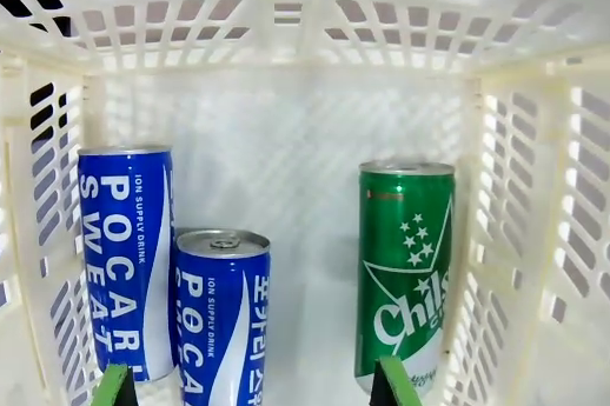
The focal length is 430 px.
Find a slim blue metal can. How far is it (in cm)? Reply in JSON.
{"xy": [223, 264], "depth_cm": 20.2}
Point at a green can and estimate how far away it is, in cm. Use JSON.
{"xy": [405, 198], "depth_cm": 18.7}
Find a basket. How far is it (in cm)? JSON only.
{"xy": [283, 75], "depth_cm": 22.7}
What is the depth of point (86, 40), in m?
0.15
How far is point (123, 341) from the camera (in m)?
0.22
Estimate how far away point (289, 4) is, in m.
0.12
